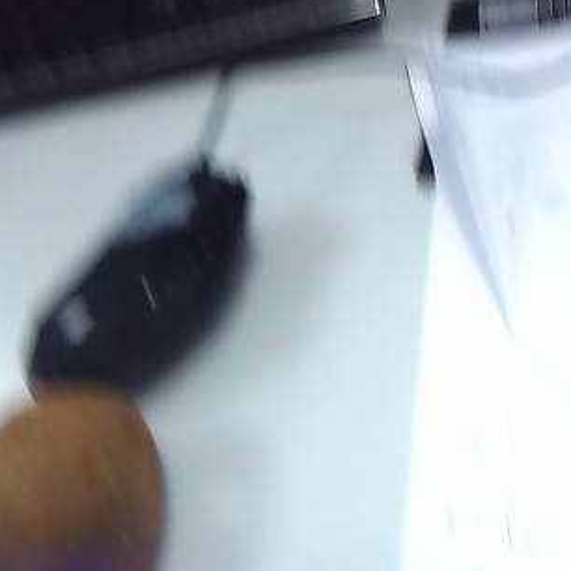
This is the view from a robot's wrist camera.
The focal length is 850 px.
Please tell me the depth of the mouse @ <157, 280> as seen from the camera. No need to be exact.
Roughly 29 centimetres.

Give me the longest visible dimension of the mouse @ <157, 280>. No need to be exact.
Roughly 10 centimetres.

